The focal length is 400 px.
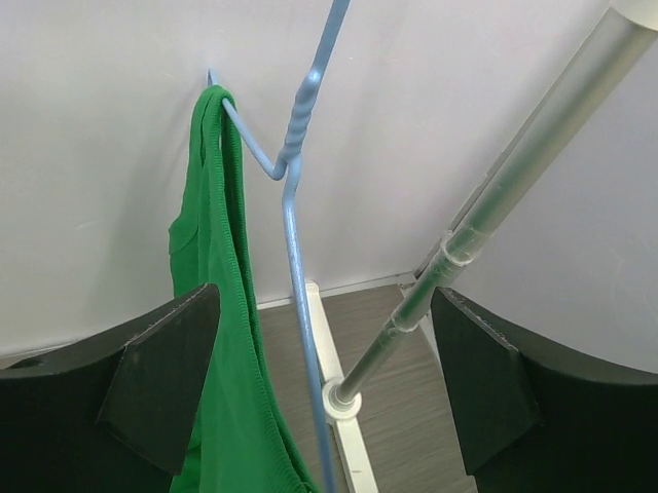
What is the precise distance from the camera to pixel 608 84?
0.175m

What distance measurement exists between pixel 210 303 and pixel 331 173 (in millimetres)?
337

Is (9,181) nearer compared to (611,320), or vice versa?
(9,181)

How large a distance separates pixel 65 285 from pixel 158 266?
3.90 inches

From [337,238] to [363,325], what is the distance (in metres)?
0.165

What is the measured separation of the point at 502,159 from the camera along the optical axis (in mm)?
551

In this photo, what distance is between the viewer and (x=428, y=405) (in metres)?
0.596

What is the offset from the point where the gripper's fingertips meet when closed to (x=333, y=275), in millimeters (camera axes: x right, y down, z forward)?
(8, 30, 508)

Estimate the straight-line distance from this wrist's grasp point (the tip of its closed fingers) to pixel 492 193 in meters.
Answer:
0.142

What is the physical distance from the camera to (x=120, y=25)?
265mm

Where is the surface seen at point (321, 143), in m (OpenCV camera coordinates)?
(-0.010, -0.106, 0.415)

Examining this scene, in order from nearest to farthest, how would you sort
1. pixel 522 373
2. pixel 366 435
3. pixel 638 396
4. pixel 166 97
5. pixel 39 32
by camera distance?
1. pixel 638 396
2. pixel 522 373
3. pixel 39 32
4. pixel 166 97
5. pixel 366 435

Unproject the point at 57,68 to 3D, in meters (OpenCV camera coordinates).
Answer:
(-0.186, -0.121, 0.271)

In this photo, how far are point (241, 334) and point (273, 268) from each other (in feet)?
1.243

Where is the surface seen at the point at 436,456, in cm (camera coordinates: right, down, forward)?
(14.7, 29.2, 55.3)

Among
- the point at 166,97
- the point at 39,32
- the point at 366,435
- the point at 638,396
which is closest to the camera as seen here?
the point at 638,396

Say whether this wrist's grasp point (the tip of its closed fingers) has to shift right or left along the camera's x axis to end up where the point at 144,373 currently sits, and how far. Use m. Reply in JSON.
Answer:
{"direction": "left", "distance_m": 0.040}

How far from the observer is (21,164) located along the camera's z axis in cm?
31.6

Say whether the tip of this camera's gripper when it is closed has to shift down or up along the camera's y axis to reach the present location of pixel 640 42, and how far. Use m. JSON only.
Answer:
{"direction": "up", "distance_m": 0.099}

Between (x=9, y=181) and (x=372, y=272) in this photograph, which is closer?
(x=9, y=181)

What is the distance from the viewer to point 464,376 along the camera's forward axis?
0.377ft

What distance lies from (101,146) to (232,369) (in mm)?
233

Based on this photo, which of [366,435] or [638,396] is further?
[366,435]

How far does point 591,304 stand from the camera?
19.63 inches

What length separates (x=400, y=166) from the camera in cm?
49.4

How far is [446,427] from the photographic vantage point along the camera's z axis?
0.583 meters

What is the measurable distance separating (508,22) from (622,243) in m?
0.281
